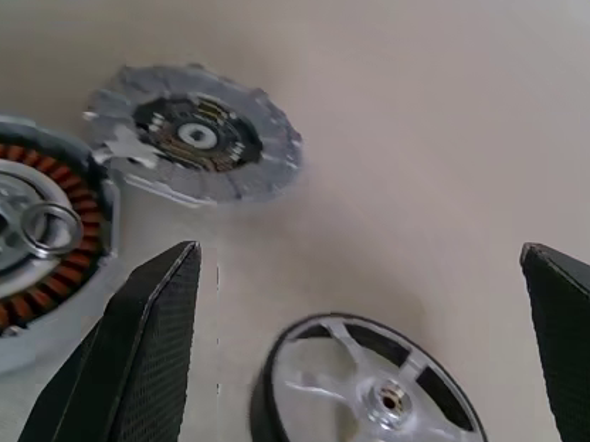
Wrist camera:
Measure how far the spot at [160, 128] and the spoked rotor @ [370, 407] are from each other. Use centimetres.
The distance is about 13.8 cm.
How far is the spot at [392, 425] to the spot at [16, 193]? Use centimetres.
Estimated: 14.9 cm.
Give me the depth of the spoked rotor @ [370, 407]. Use centimetres.
18.9 cm from the camera.
Looking at this photo, is the spot at [3, 230] or the spot at [274, 173] farther from where the picture was taken?
That's the spot at [274, 173].
Is the spot at [163, 361] further away from the camera than the spot at [392, 425]? (Y/N)
N
Could you check which is nearer to the camera, the spot at [145, 427] or the spot at [16, 193]?
The nearer one is the spot at [145, 427].
How far does the camera sit from the spot at [160, 128]? Use centimetres.
Roughly 23.7 cm from the viewpoint.
